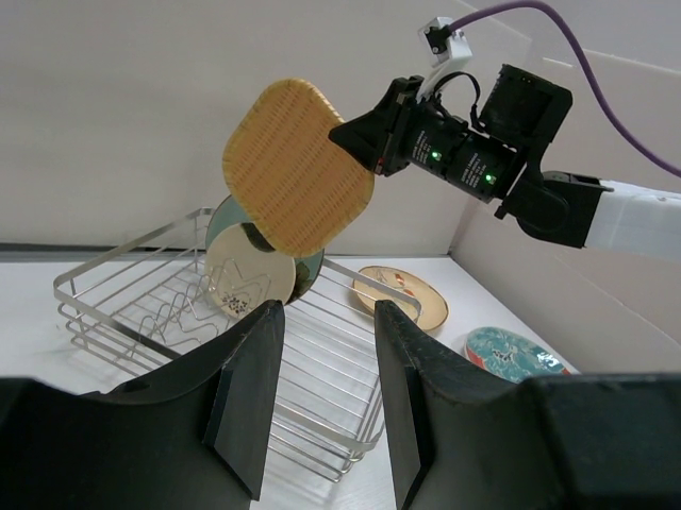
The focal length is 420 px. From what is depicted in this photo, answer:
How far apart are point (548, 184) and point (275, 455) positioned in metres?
0.41

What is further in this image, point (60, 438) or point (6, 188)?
point (6, 188)

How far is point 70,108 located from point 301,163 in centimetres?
34.7

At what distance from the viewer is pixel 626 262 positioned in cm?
79.2

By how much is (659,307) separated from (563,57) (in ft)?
1.80

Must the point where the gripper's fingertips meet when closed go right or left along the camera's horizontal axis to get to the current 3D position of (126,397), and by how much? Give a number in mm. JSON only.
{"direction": "left", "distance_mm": 28}

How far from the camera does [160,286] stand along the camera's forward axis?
0.67 metres

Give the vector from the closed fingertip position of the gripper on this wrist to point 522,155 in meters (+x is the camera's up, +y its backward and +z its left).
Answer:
(0.111, -0.222, -0.167)

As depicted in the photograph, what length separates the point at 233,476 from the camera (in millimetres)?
82

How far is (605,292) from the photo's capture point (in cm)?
82.7

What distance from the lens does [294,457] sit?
1.579ft

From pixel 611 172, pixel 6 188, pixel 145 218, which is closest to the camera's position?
pixel 6 188

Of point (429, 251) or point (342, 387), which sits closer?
point (342, 387)

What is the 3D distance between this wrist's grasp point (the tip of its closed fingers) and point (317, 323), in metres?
0.57

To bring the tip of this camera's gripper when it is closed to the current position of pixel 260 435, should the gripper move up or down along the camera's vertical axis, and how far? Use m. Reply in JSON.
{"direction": "down", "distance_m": 0.029}

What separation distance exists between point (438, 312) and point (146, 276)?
53.5cm

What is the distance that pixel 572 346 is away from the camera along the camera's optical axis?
883mm

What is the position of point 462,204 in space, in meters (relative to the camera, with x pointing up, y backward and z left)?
(0.148, -1.087, -0.310)

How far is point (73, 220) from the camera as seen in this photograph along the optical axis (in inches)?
25.84

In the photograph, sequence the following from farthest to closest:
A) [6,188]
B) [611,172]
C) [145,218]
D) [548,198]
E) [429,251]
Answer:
[429,251], [611,172], [145,218], [6,188], [548,198]

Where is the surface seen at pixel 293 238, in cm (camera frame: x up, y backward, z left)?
(3.0, -55.6, 6.7)

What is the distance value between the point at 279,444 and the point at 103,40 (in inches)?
22.48

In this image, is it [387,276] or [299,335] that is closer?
[299,335]

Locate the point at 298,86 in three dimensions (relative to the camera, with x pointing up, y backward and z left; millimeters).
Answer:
(203, -483, 53)

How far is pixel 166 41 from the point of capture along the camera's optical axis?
585 millimetres

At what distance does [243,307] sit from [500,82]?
1.538 feet

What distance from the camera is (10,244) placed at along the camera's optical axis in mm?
630
